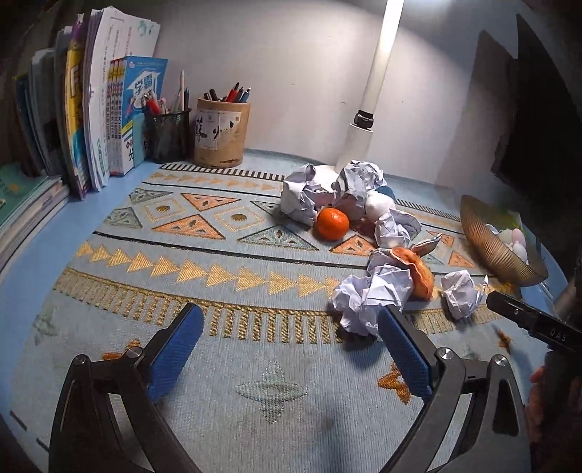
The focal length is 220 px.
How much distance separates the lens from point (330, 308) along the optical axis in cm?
18.4

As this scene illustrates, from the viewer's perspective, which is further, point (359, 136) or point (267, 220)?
point (359, 136)

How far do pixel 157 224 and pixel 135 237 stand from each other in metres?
0.032

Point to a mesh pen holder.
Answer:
(167, 135)

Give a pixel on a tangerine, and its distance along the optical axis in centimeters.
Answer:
[332,224], 24.6 centimeters

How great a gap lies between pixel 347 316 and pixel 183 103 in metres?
0.411

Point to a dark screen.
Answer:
[538,108]

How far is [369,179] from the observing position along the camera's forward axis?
32.6 cm

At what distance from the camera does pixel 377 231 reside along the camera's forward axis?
0.261 metres

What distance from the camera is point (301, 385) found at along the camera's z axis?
12.7 cm

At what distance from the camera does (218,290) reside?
0.176m

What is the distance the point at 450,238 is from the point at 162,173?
53.4 cm

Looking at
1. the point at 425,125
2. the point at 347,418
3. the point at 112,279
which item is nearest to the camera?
the point at 347,418

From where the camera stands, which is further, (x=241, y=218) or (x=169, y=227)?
(x=241, y=218)

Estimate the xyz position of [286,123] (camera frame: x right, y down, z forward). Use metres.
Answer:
(-0.003, -0.240, 0.406)

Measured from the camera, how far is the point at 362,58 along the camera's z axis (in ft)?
1.017

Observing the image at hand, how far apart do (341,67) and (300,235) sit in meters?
0.352

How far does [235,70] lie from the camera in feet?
1.077

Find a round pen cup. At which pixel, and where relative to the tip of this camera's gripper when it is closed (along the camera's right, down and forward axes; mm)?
(222, 132), offset (-109, -217, 195)

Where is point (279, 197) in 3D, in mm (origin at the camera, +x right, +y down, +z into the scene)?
(-14, -67, 321)

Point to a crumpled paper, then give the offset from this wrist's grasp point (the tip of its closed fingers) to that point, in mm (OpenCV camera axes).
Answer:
(367,294), offset (56, 2, 17)

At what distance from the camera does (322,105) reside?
38.2cm
